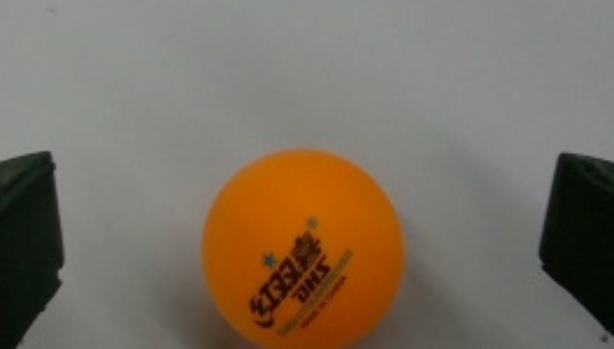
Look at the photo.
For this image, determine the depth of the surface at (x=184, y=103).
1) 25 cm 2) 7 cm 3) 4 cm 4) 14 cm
4) 14 cm
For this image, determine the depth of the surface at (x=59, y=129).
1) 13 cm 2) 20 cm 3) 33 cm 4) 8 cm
1) 13 cm
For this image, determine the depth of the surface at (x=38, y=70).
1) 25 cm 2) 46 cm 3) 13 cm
3) 13 cm
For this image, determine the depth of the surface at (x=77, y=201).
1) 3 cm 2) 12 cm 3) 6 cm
2) 12 cm
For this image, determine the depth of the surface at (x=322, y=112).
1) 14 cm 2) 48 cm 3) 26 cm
1) 14 cm
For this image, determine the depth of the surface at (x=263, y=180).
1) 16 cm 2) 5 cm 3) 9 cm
3) 9 cm
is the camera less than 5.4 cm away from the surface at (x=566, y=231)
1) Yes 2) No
2) No
